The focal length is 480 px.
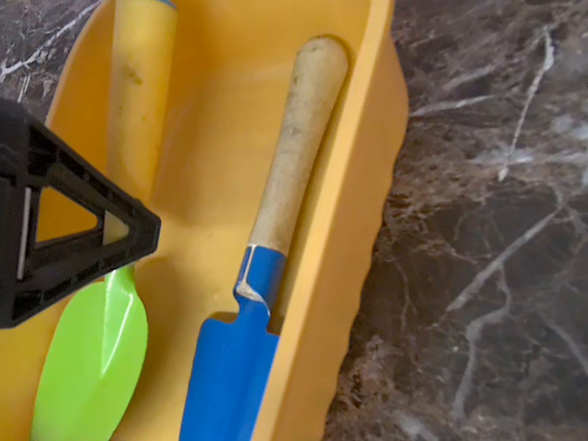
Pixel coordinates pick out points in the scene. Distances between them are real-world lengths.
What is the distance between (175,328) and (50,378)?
0.214 feet

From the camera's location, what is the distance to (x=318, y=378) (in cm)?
15.2

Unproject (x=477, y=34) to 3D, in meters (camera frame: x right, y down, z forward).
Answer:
(0.068, -0.065, 0.216)

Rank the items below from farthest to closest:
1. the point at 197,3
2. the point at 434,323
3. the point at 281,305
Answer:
the point at 197,3
the point at 281,305
the point at 434,323

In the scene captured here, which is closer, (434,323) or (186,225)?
(434,323)

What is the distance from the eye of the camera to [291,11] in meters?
0.226

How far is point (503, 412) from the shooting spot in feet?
0.531

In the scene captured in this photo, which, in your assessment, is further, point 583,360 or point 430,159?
point 430,159

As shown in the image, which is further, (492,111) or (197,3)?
(197,3)

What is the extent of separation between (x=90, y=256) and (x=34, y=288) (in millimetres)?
28

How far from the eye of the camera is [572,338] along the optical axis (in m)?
0.162

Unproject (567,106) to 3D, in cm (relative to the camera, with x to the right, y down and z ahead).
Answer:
(9.0, -3.3, 19.0)

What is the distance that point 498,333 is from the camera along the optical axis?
0.172m

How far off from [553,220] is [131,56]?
16.3 cm

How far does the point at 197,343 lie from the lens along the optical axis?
21.9cm

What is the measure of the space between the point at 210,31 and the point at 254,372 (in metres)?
0.155

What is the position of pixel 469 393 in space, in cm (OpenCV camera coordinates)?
(5.8, 5.5, 16.8)

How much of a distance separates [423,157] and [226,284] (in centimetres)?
9.6

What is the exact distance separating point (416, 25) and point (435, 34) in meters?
0.010

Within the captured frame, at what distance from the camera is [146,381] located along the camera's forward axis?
0.735 ft

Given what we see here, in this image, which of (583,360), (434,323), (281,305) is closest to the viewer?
(583,360)

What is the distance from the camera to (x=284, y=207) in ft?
0.665

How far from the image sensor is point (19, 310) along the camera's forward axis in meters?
0.144
